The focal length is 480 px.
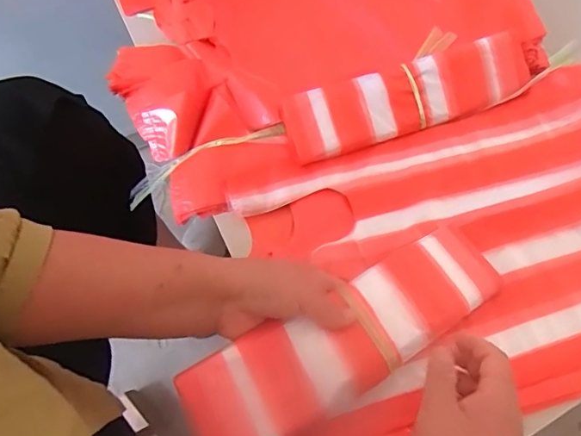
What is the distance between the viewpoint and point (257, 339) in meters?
0.411

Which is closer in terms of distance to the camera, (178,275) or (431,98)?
(178,275)

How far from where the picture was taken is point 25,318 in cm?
35.2

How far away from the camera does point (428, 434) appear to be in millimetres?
341

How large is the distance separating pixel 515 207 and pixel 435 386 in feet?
0.833

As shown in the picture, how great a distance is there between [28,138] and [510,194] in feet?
1.801

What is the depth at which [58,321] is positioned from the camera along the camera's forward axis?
14.43 inches

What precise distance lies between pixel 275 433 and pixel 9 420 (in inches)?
6.99

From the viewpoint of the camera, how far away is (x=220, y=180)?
0.553 metres

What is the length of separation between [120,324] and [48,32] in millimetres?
679

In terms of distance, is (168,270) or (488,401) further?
(168,270)

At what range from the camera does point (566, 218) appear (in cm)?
50.0

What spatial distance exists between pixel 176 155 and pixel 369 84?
24.4cm

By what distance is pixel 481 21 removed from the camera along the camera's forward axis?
1.926 ft

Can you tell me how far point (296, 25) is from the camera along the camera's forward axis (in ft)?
2.020

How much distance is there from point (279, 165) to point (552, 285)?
315 mm

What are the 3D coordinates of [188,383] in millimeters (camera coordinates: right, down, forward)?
(-75, 124, 386)

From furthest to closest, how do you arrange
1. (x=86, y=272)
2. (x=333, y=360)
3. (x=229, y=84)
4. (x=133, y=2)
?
(x=133, y=2), (x=229, y=84), (x=333, y=360), (x=86, y=272)

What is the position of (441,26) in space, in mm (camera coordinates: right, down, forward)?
(197, -249, 596)

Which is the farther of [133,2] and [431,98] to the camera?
[133,2]

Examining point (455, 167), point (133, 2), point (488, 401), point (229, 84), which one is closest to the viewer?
point (488, 401)

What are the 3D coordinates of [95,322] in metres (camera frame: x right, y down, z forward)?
(-0.141, 0.076, 0.379)

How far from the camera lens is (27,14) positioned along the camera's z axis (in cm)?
82.9
